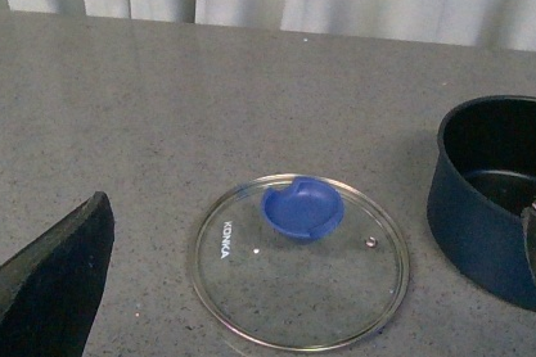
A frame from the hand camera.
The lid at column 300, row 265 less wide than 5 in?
No.

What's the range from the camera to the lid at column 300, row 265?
39.1 cm.

